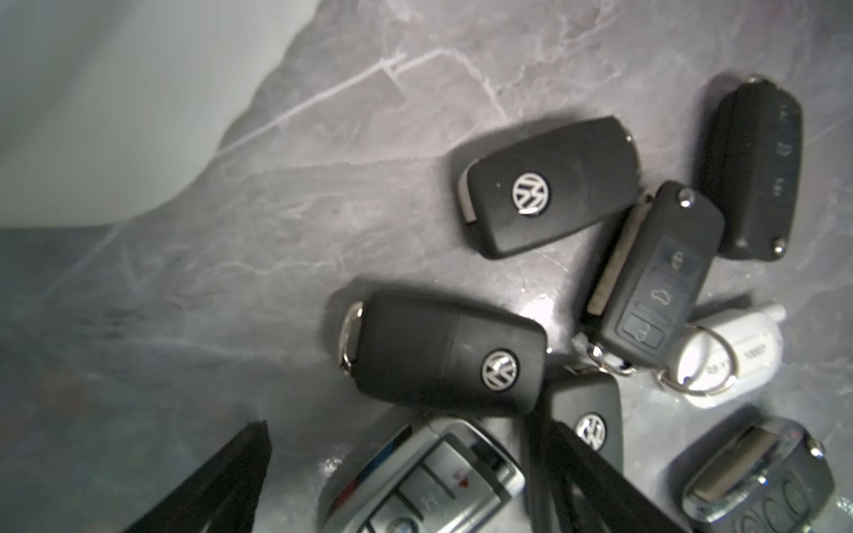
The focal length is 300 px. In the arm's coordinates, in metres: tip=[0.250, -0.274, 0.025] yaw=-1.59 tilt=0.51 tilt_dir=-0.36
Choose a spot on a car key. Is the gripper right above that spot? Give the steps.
Car key: at (454, 356)
Spot straight below the gripper: (410, 429)
Error right in the image: about 0.013 m
Error up in the image: about 0.024 m
Image right, in the arm's axes = (cos(yaw), sin(yaw)) = (cos(-1.59), sin(-1.59)) = (-0.019, -1.000)
Image up, in the arm's axes = (-sin(yaw), cos(yaw)) = (1.000, -0.019)
Move = error right * image right + error up * image up = 0.013 * (-0.019, -1.000) + 0.024 * (1.000, -0.019) = (0.024, -0.013) m
Goal = tip + move = (0.250, -0.274) + (0.024, -0.013) = (0.274, -0.287) m
Length of the move = sqrt(0.024^2 + (-0.013)^2) = 0.027 m
Lined up (within 0.02 m)? 0.027 >= 0.02, so no
